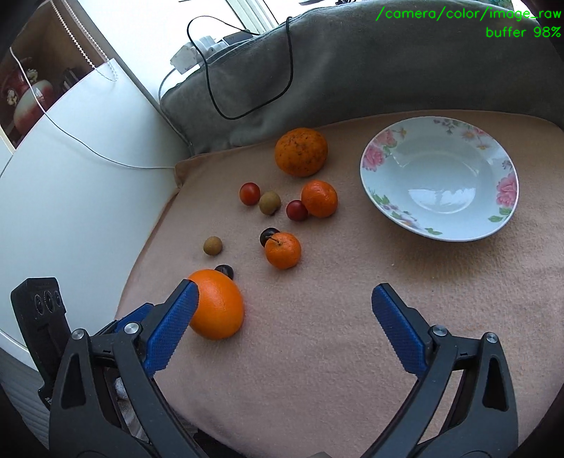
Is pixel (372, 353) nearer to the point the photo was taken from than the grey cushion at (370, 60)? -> yes
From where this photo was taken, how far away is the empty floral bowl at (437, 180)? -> 18.8 centimeters
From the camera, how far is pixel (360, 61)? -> 20.6 centimeters
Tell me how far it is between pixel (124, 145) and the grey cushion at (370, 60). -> 47.3 centimeters
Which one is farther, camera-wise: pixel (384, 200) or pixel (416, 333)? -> pixel (384, 200)
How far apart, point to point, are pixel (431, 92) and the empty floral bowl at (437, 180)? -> 14.5 centimeters
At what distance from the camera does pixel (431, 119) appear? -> 20.4 centimeters
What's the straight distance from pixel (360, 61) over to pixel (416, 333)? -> 28.9 centimeters
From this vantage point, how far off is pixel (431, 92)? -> 20.9 centimeters
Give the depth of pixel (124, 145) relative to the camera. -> 34.8 centimeters
